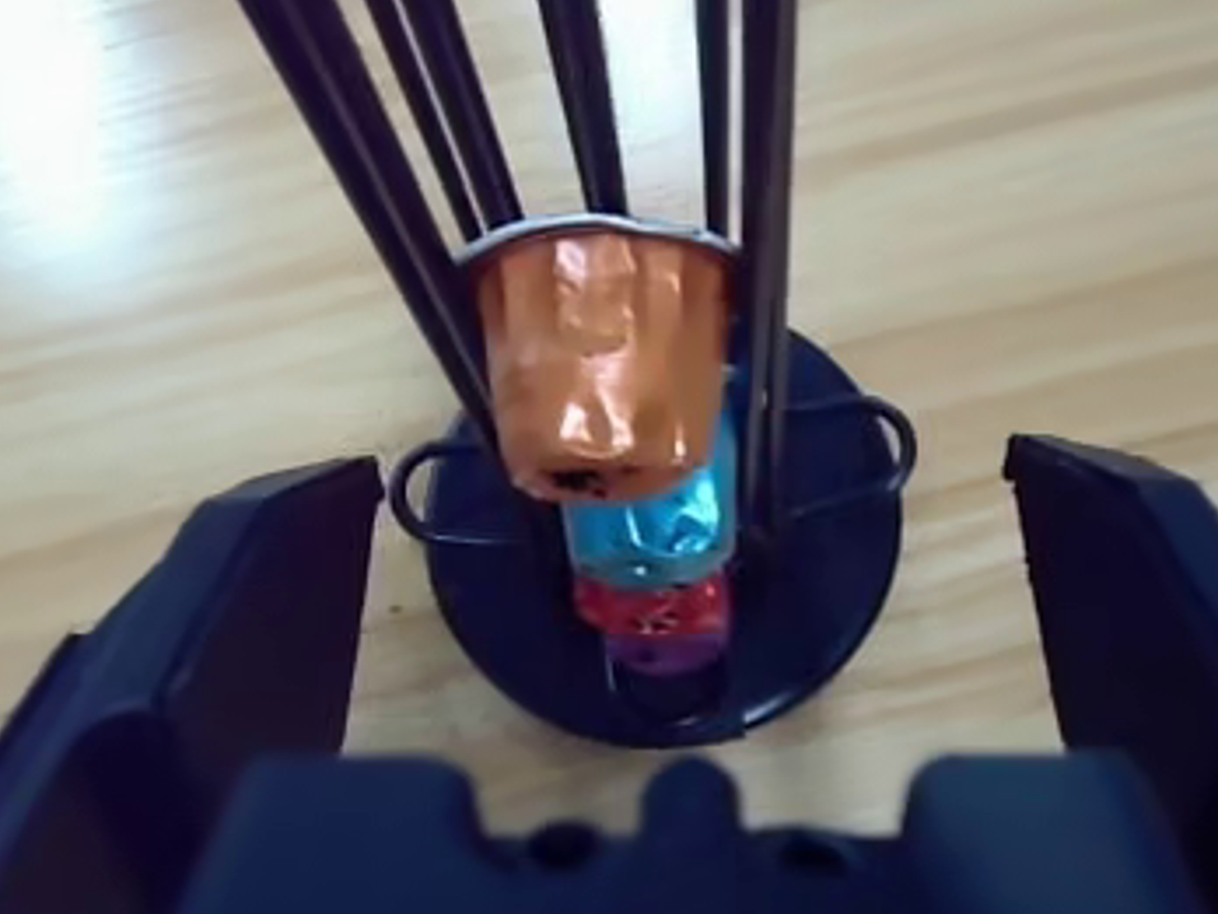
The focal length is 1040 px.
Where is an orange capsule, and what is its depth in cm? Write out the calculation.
Pixel: (600, 306)
Edge pixels: (488, 357), (722, 357)
Size in pixels = 722 − 488 = 234 px
Actual size ≈ 2.5 cm
Depth = focal length × actual size ÷ size in pixels = 1040 × 2.5 ÷ 234 = 11.1 cm
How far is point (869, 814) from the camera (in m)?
0.224
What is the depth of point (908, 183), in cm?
28.1
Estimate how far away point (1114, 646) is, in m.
0.101
